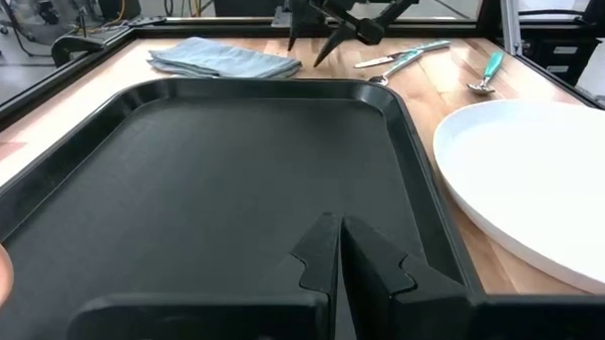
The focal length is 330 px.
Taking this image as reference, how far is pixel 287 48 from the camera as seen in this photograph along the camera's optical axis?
59.2 cm

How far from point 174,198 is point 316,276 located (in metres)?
0.22

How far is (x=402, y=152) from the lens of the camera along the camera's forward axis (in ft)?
1.00

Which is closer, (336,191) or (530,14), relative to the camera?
(336,191)

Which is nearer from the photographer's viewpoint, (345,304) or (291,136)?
(345,304)

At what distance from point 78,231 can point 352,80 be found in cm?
33.3

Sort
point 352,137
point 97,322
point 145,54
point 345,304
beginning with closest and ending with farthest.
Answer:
1. point 97,322
2. point 345,304
3. point 352,137
4. point 145,54

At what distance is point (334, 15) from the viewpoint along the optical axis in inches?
18.17

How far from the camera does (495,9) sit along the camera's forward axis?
0.62m

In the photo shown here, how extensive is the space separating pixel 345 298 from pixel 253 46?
527 millimetres

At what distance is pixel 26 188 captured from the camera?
26.9 cm

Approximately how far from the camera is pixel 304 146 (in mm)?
332

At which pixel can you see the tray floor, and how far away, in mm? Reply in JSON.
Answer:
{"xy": [218, 177], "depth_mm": 285}

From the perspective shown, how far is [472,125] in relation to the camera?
337 mm

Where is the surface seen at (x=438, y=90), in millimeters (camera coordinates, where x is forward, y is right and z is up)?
(449, 191, 111)

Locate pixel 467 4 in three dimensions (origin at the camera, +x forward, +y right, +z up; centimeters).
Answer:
(72.3, 37.5, 37.7)

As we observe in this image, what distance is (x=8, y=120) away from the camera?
0.38 meters

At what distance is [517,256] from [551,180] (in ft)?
0.32
